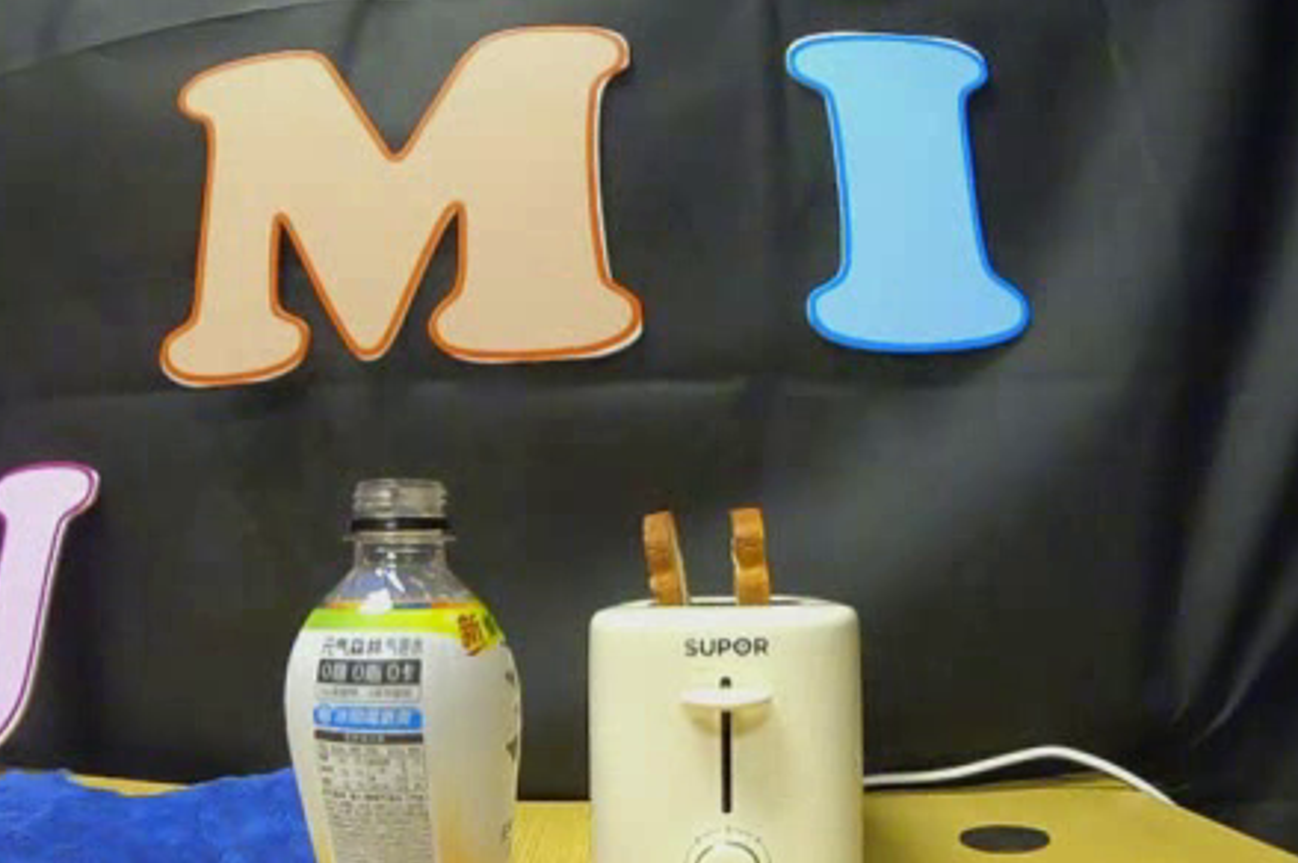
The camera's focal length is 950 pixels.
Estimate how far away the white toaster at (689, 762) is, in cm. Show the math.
True size ≈ 12.4 cm
Endpoints: (589, 762), (861, 762)
Size in pixels = 861 - 589 = 272 px
Distance from the camera = focal length × true size / size in pixels = 950 × 12.4 / 272 = 43.3 cm
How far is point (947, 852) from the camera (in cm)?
53.0
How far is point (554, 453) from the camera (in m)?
0.75
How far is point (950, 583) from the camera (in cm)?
74.4
